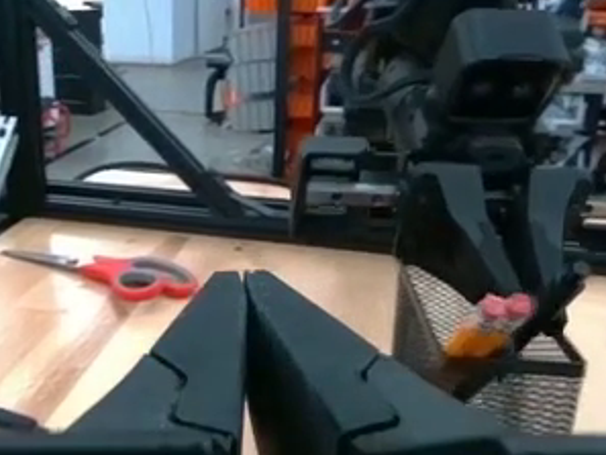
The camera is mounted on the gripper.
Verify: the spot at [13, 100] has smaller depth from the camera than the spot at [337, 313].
No

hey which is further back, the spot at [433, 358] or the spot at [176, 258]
The spot at [176, 258]

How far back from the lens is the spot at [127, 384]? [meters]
Approximately 0.07 m

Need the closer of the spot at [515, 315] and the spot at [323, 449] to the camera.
The spot at [323, 449]

